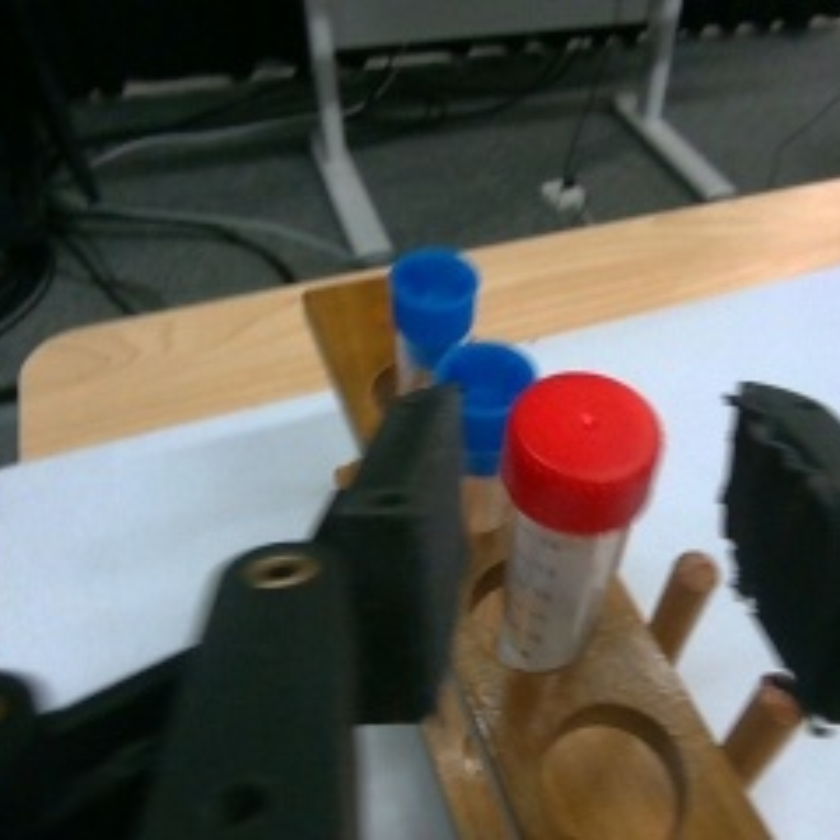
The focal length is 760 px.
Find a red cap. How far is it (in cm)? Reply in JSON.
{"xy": [582, 439], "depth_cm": 8.7}
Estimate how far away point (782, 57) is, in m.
2.162
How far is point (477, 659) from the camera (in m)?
0.142
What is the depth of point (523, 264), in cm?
38.4
